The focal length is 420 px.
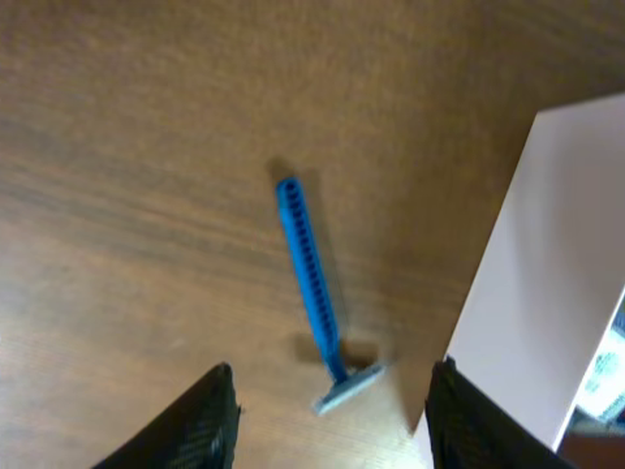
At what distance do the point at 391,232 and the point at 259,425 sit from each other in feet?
0.41

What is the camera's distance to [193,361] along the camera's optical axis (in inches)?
8.70

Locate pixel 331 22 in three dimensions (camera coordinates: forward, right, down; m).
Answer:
(0.202, 0.009, -0.102)

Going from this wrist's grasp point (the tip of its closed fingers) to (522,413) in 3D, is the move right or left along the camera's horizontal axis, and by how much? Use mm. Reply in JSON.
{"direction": "right", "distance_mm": 75}

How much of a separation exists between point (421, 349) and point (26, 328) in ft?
0.66

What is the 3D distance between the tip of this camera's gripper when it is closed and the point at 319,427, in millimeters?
153

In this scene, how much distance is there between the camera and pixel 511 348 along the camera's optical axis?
17.3 centimetres

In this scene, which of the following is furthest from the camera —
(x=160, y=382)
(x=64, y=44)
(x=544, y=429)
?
(x=160, y=382)

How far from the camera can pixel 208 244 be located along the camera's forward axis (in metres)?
0.21

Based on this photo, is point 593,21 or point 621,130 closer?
point 621,130

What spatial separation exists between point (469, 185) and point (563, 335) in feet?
0.31

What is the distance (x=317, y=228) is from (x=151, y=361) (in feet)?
0.35

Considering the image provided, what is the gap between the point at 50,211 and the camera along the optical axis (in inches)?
8.17

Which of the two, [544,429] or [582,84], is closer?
[544,429]

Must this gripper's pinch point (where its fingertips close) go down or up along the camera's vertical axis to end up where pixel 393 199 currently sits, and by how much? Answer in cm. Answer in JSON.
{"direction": "up", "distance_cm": 5.2}

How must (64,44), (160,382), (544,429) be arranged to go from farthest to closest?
(160,382), (64,44), (544,429)

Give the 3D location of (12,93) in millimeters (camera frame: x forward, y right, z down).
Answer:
(200, -137, -65)

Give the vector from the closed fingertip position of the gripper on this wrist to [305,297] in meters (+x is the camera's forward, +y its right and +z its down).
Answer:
(0.122, -0.008, -0.002)

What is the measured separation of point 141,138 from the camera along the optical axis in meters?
0.20

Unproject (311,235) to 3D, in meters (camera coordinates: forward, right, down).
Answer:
(0.213, 0.000, 0.000)

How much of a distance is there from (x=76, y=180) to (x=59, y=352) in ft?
0.28

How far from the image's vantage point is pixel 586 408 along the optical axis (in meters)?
0.21

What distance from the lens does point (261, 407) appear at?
226mm

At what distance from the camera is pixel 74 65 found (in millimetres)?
200

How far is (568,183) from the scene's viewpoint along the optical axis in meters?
0.17

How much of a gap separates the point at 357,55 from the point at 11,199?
17.9 centimetres

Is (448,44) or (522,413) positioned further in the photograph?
(448,44)
